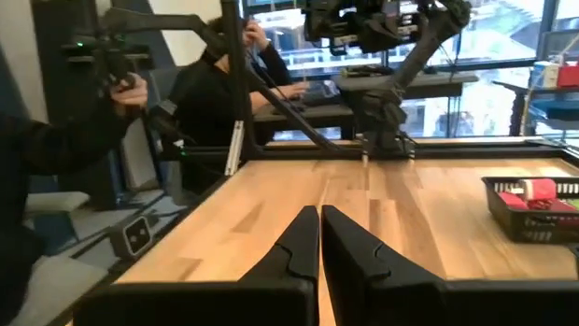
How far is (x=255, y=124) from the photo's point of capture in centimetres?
113.1

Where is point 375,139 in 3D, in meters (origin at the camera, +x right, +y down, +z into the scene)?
(0.222, -0.060, 0.772)

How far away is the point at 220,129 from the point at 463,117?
3141mm

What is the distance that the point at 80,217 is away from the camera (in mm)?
2668

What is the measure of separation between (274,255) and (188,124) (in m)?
1.011

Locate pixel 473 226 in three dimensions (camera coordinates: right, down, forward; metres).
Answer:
(0.269, 0.093, 0.430)

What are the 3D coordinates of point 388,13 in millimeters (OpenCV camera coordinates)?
(188, -282, 567)

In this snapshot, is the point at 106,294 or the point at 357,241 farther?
the point at 357,241

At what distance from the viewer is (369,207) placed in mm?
514

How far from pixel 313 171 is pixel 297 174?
0.128 ft

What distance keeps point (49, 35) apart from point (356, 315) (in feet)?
11.287

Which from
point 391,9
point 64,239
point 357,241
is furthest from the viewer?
point 64,239

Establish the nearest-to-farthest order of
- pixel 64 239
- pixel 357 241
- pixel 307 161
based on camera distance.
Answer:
pixel 357 241 → pixel 307 161 → pixel 64 239

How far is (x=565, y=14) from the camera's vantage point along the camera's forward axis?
9.485ft

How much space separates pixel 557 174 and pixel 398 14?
435 millimetres

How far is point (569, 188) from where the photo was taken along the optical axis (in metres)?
0.428

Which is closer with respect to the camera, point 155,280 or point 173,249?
point 155,280

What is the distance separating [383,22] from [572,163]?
19.32 inches

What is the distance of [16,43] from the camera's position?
2.497 m

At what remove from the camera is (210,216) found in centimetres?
53.6

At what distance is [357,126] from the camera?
1.080m

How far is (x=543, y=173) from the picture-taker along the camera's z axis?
0.577 m
